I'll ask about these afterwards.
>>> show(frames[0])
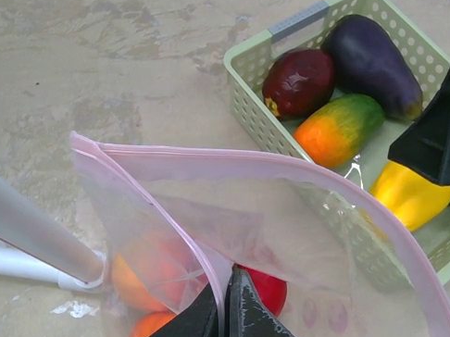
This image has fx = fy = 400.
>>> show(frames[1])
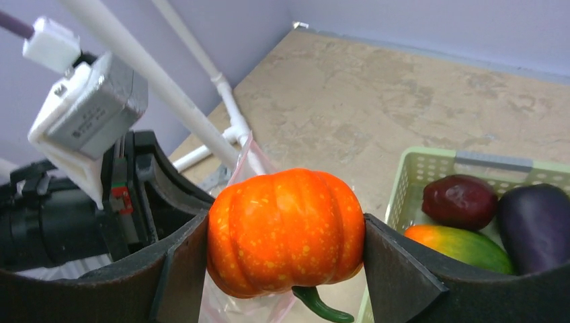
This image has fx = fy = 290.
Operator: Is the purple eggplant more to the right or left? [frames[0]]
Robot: right
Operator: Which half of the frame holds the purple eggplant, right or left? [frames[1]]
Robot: right
